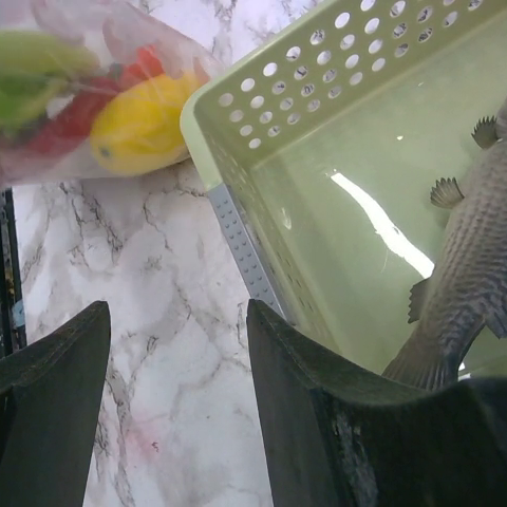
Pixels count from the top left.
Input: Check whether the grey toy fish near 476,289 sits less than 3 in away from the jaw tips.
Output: no
